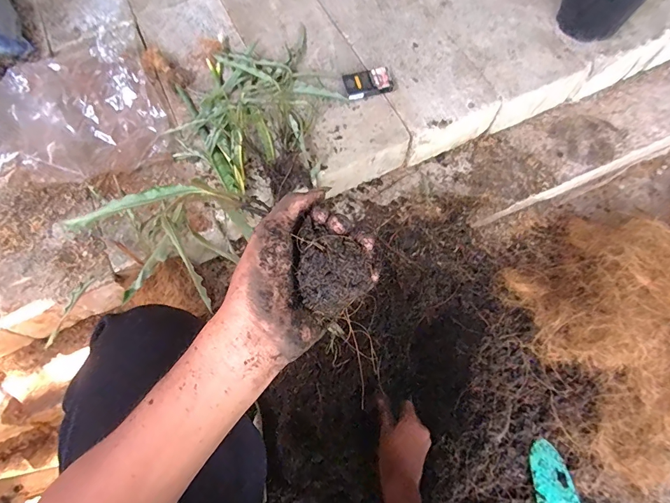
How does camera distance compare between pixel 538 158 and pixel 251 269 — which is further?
pixel 538 158

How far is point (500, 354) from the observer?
69.8 centimetres

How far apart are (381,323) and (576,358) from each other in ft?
1.184

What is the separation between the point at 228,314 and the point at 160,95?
0.731 meters

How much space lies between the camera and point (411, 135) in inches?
30.64

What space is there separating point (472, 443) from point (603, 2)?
33.63 inches

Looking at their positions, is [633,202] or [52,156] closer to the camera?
[52,156]

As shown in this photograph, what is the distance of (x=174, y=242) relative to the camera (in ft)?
1.602

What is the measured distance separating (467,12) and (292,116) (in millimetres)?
480

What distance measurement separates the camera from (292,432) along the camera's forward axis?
26.28 inches

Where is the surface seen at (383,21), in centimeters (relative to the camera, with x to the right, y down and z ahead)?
(10.5, -51.5, 90.7)

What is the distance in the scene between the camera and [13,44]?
85.0 centimetres

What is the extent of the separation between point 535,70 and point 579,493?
2.606ft

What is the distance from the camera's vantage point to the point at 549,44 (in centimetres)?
85.9

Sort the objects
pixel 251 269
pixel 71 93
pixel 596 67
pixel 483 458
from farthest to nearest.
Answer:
pixel 596 67 > pixel 71 93 > pixel 483 458 > pixel 251 269

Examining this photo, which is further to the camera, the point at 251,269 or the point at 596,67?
the point at 596,67

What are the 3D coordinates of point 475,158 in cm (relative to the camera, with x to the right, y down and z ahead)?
(30.0, -20.0, 87.1)

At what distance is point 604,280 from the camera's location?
0.737m

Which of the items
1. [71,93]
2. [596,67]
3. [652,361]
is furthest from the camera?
[596,67]

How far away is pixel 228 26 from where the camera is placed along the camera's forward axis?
0.896m

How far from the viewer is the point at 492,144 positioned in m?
0.885

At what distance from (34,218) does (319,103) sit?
0.583 meters

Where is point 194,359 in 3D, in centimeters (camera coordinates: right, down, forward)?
(-9.1, 7.0, 24.3)
